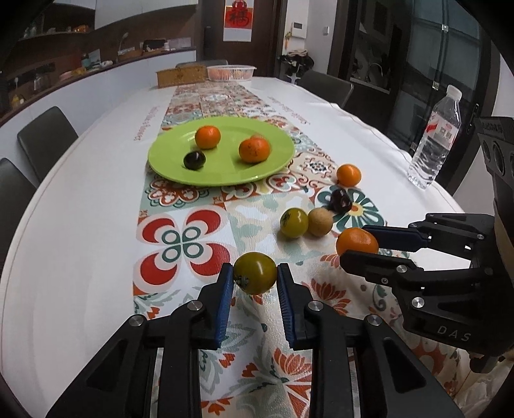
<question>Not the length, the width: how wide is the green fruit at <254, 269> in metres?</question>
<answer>0.027</answer>
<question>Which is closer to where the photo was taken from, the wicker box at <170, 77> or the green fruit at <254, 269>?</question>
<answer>green fruit</answer>
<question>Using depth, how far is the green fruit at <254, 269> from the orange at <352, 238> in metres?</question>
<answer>0.076</answer>
